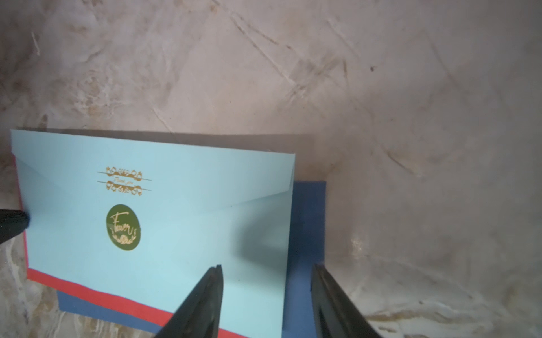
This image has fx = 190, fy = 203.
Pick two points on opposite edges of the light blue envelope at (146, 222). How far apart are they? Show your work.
Physical span ~ 10.8 cm
Edge pixels: (140, 303), (154, 142)
Span in the image = sqrt((154 - 140)**2 + (303 - 142)**2) = 162 px
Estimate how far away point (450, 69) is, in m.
0.087
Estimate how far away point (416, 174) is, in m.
0.095
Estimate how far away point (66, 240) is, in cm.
14.1
